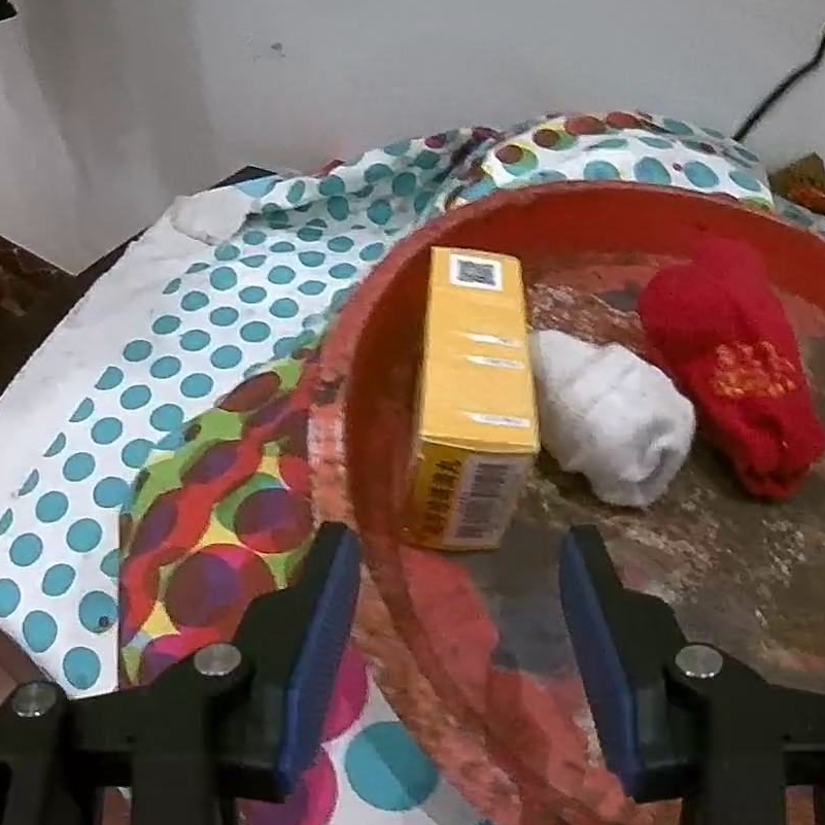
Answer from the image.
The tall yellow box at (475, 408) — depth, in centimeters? 16 centimeters from the camera.
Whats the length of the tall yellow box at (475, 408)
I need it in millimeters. Roughly 98 millimeters at its longest.
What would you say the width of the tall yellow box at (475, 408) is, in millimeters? It's about 31 millimeters across.
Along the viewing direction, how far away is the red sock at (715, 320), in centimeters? Depth: 23 centimeters.
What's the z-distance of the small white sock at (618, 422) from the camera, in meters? 0.19 meters or so.
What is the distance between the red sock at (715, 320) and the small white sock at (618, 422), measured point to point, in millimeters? About 70 millimeters apart.
